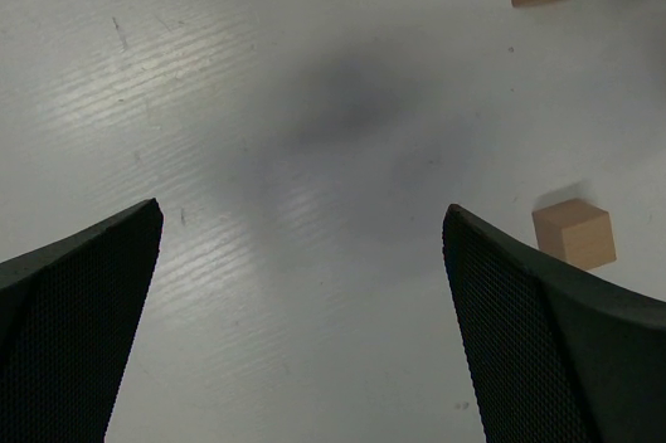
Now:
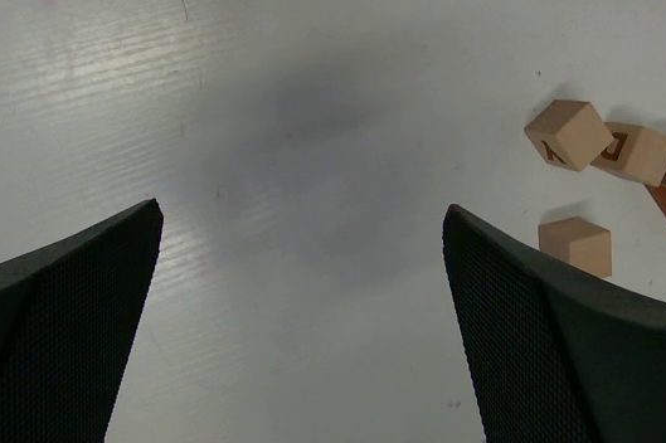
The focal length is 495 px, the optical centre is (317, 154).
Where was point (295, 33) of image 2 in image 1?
[238, 44]
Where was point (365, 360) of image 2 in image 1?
[360, 367]
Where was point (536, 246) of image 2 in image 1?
[534, 239]
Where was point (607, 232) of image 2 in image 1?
[606, 214]
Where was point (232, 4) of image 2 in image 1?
[169, 24]
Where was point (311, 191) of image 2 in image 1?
[278, 203]
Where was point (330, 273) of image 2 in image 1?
[310, 284]
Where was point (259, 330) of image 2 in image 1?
[245, 346]
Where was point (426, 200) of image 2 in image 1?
[403, 199]
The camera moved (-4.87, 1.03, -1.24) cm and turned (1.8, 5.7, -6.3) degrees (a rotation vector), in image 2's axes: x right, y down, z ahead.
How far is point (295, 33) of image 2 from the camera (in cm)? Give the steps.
Match in image 1: (238, 44)
Lens distortion: small
Without the rotation = (238, 44) rotated by (-1.8, -5.7, 6.3) degrees = (199, 47)
Disparity in x = 199 - 295 = -96 px
Pixels from centre = 199 - 317 = -118 px
Depth = (focal length * move right - pixels from centre * move ahead) / disparity = (495 * (-4.87) - (-118) * (-1.24)) / (-96) = (-2410.65 - 146.32) / (-96) = -2556.97 / (-96) = 26.6 cm
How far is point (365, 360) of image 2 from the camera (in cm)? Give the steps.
Match in image 1: (360, 367)
Lens distortion: small
Without the rotation = (360, 367) rotated by (-1.8, -5.7, 6.3) degrees = (286, 386)
Disparity in x = 286 - 365 = -79 px
Pixels from centre = 286 - 317 = -31 px
Depth = (focal length * move right - pixels from centre * move ahead) / disparity = (495 * (-4.87) - (-31) * (-1.24)) / (-79) = (-2410.65 - 38.44) / (-79) = -2449.09 / (-79) = 31.0 cm
